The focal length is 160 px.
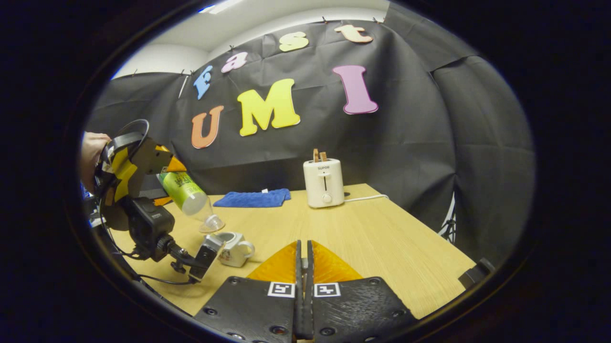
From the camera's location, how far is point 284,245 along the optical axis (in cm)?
28.3

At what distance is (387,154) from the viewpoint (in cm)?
61.0

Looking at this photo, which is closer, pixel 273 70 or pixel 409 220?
pixel 409 220

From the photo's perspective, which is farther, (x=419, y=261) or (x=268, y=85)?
(x=268, y=85)

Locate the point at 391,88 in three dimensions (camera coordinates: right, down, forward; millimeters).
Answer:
(392, -467, 514)

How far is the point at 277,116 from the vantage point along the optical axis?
2.285 feet

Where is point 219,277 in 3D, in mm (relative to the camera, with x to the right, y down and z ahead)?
(-145, 191, 163)

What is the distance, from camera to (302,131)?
675 millimetres

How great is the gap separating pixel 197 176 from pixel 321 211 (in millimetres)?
907

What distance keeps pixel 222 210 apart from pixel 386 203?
1.991ft

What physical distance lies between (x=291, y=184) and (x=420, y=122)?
2.334 feet

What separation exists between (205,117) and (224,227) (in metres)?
0.900

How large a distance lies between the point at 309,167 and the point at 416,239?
1.212 ft

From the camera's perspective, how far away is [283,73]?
657mm

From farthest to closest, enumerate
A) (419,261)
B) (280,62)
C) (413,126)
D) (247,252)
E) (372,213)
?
1. (280,62)
2. (413,126)
3. (372,213)
4. (247,252)
5. (419,261)

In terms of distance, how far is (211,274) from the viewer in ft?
0.546

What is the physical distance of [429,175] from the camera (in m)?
0.513

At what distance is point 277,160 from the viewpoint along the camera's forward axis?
72.2 centimetres

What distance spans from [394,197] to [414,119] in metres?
0.421

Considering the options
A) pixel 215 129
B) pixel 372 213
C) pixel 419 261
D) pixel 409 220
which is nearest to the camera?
pixel 419 261

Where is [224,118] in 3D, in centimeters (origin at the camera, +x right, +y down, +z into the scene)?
(-51.6, -40.6, 77.1)

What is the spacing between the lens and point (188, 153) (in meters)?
0.841

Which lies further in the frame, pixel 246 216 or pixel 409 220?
pixel 246 216
